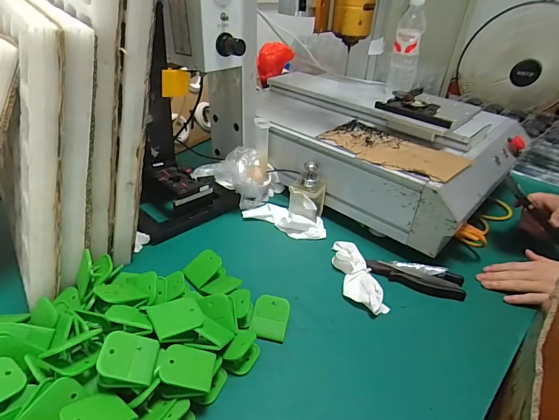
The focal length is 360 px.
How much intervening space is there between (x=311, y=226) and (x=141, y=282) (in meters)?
0.313

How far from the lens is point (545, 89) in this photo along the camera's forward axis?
4.081ft

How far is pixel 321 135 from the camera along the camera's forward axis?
2.235 ft

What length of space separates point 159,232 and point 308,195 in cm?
26.9

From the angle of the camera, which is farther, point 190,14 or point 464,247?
point 464,247

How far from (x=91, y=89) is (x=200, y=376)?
1.080ft

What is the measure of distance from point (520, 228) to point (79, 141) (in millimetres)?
726

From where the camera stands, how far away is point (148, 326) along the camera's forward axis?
0.406 m

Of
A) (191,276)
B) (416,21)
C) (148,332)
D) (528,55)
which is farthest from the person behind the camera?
(528,55)

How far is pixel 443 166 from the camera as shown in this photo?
0.582 m

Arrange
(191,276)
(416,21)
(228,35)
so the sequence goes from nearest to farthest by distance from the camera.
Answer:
1. (191,276)
2. (228,35)
3. (416,21)

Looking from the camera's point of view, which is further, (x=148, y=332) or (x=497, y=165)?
(x=497, y=165)

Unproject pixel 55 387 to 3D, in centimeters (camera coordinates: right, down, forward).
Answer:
(-21.1, 16.7, 34.2)

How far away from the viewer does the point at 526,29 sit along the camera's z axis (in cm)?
117.2

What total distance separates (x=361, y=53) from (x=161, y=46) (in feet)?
1.866

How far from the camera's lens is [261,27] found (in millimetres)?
1307

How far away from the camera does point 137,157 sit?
1.610ft

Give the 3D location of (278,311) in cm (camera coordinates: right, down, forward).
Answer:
(-0.2, 13.5, 48.6)

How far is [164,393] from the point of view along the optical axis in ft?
1.234

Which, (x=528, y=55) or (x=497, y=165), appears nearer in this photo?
(x=497, y=165)

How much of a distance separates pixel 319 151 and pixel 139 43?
355 mm

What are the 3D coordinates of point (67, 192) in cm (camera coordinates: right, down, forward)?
(-25.4, -2.1, 43.5)

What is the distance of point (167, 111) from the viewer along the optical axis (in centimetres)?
68.8
